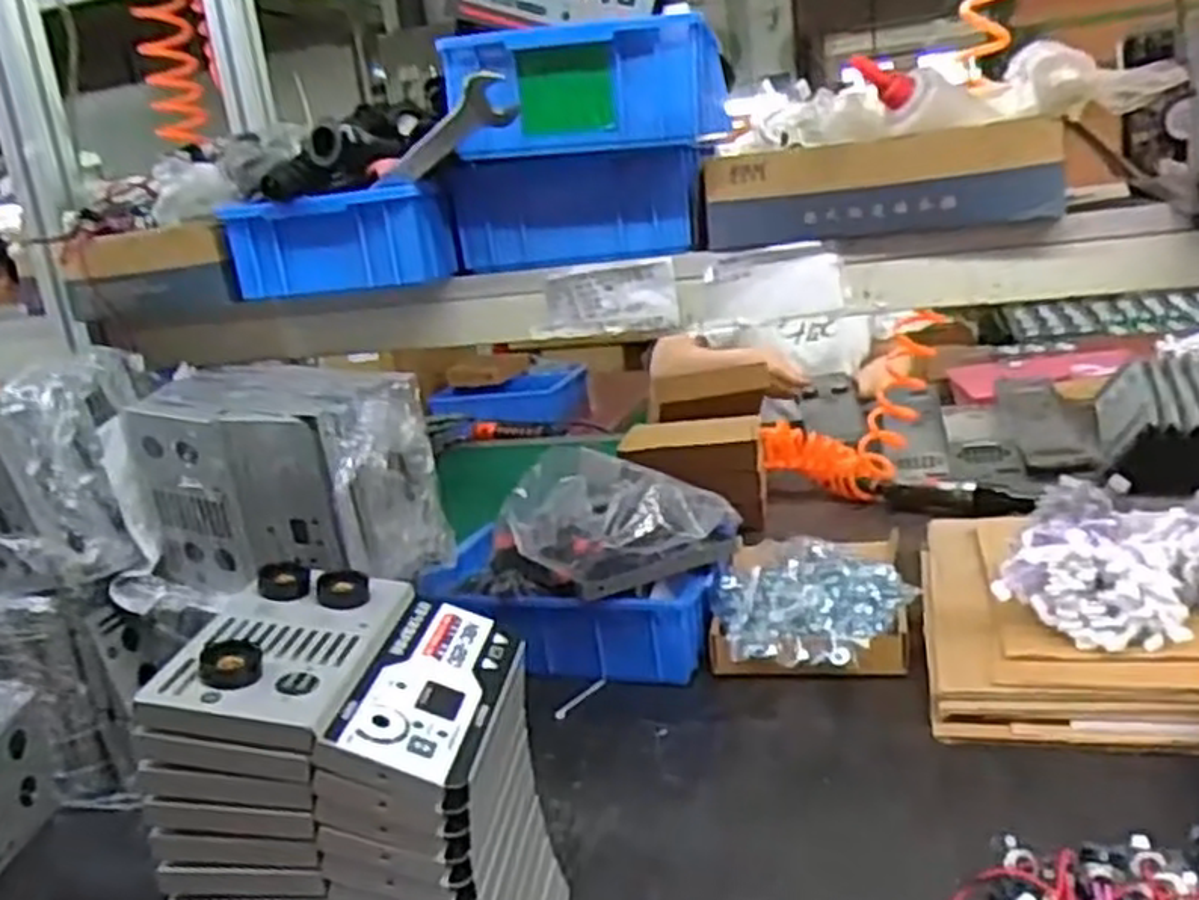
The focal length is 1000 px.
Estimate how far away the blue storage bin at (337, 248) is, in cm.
80.3
